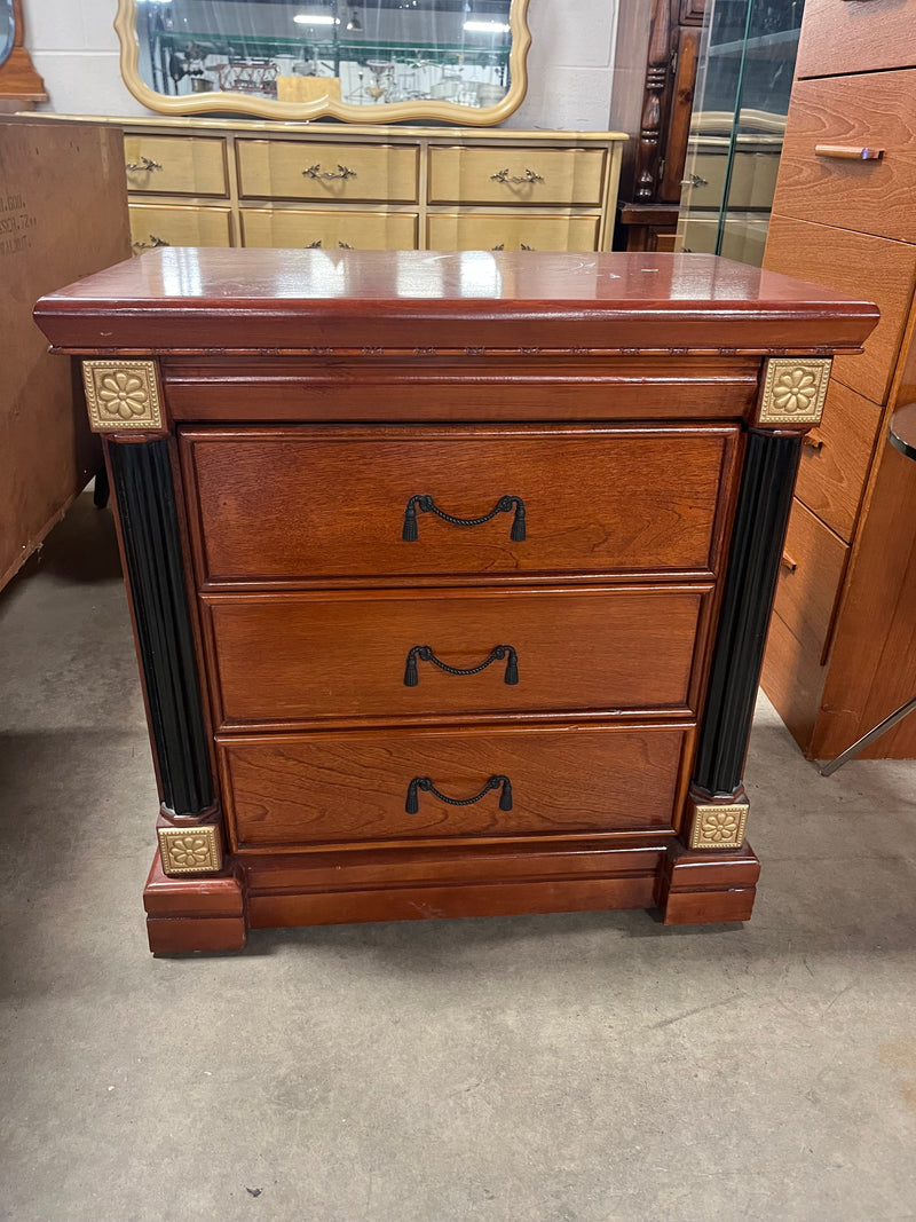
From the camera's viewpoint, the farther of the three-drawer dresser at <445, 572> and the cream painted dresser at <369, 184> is the cream painted dresser.
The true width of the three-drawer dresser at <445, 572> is 0.85 m.
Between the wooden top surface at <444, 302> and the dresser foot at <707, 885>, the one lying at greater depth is the dresser foot.
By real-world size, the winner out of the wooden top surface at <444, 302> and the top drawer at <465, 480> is the wooden top surface.
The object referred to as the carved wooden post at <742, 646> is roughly 0.59 m long.
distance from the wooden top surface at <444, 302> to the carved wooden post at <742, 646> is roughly 0.47 m
